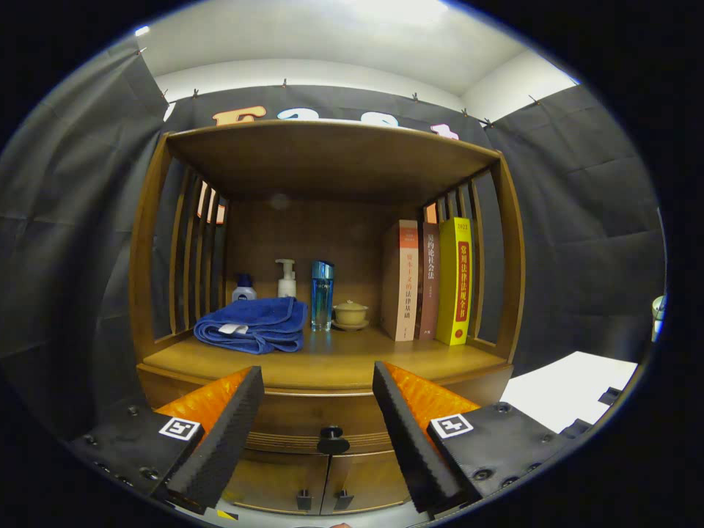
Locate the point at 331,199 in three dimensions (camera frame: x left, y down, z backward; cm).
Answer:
(5.2, -20.0, -62.1)

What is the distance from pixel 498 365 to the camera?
0.291 m

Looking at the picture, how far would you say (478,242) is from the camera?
1.355ft

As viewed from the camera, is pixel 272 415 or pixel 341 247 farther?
pixel 341 247

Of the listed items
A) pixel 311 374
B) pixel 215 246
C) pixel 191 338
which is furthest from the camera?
pixel 215 246

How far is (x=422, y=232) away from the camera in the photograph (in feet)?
1.610

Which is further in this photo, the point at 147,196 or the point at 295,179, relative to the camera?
the point at 295,179

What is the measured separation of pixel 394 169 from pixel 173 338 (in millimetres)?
538

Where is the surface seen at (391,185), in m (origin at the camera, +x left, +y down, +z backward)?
(-0.095, -0.204, -0.515)

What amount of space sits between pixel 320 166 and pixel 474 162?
0.295 m

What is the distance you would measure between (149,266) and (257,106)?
1161mm

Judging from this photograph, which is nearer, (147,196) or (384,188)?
(147,196)

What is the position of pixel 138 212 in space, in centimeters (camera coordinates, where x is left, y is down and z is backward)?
(28.4, -8.7, -22.1)

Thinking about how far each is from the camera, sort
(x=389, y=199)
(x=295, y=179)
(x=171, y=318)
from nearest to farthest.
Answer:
(x=171, y=318) < (x=295, y=179) < (x=389, y=199)

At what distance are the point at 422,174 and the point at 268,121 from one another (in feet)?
1.027

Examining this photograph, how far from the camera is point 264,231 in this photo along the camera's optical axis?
602mm

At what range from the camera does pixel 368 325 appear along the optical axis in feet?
1.992

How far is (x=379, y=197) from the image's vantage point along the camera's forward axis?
23.91 inches

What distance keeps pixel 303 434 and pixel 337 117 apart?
1292mm

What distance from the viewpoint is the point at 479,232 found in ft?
1.358

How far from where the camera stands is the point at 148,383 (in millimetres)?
195

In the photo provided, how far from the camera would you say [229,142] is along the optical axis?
11.66 inches

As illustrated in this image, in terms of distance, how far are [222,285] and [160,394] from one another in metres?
0.388
